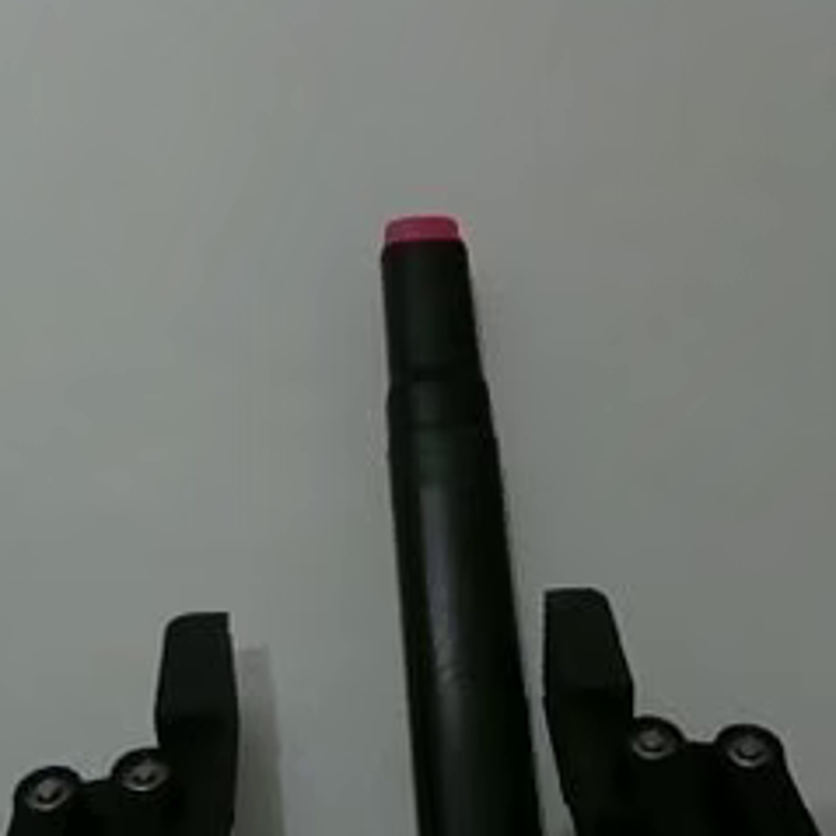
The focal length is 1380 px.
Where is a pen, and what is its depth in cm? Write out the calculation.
Position in the image: (442, 543)
Endpoints: (401, 586), (513, 574)
Apparent span = √((513 − 401)² + (586 − 574)²) = 113 px
True span ≈ 1.5 cm
Depth = focal length × true span / apparent span = 1380 × 1.5 / 113 = 18.3 cm
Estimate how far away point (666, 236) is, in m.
0.231
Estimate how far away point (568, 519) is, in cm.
20.5
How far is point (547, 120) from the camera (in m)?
0.244
